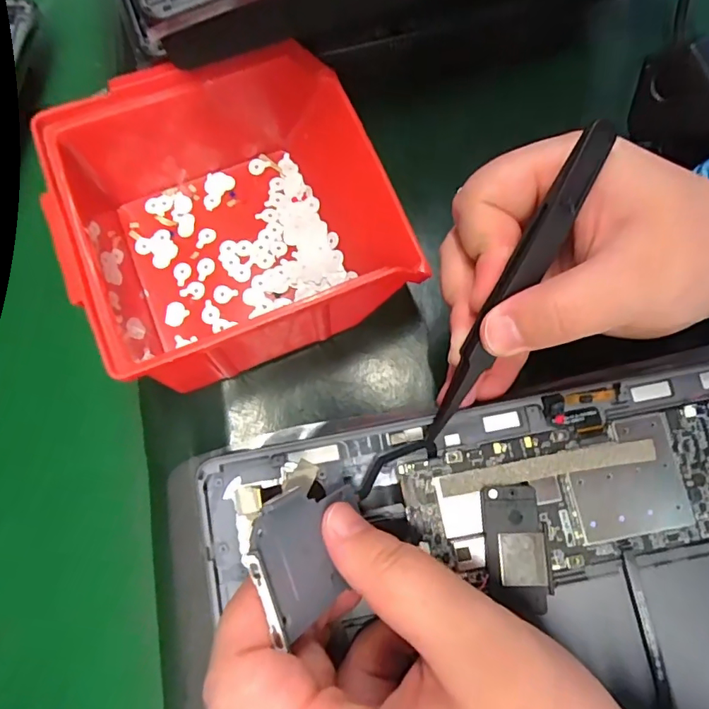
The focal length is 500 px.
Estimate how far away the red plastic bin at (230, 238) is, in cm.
23.3
